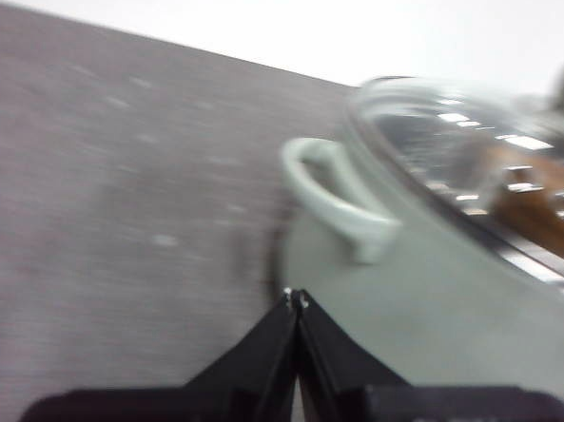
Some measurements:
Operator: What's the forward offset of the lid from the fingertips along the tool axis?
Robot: It's 2.4 inches.
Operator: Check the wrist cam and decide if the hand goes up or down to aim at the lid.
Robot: Move up in the image.
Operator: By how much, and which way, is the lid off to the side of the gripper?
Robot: 4.1 inches right.
